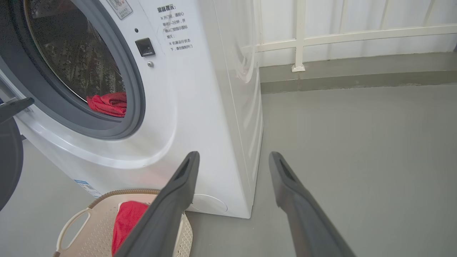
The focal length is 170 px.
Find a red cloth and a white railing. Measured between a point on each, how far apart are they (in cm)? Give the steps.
Red cloth: at (108, 104), depth ≈ 40.1 cm
White railing: at (302, 41), depth ≈ 84.0 cm
Difference across the image ≈ 74.5 cm
Depth difference = 84.0 - 40.1 = 43.9 cm
Distance = sqrt(difference across the image^2 + depth difference^2) = sqrt(74.5^2 + 43.9^2) = 86.5 cm
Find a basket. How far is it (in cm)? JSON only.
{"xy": [91, 242], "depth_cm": 42.6}
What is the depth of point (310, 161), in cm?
56.7
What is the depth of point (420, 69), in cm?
74.7
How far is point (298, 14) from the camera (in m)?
0.764
